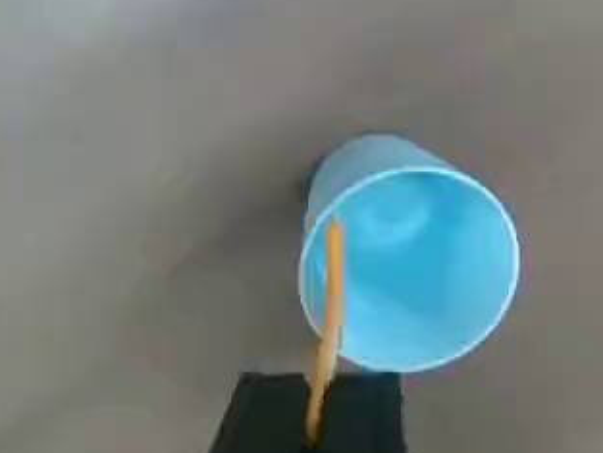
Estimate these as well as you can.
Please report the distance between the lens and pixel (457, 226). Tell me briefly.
Maybe 301mm.
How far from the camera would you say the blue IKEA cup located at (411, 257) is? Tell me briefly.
It's roughly 319mm from the lens.
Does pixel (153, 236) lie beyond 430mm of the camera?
Nope.
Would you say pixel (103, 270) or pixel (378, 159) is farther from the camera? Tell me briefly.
The farther one is pixel (103, 270).
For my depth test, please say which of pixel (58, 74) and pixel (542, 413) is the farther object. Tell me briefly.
The farther one is pixel (542, 413).
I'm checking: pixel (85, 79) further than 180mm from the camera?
Yep.
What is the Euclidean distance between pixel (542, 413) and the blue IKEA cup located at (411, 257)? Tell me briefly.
Looks like 124mm.
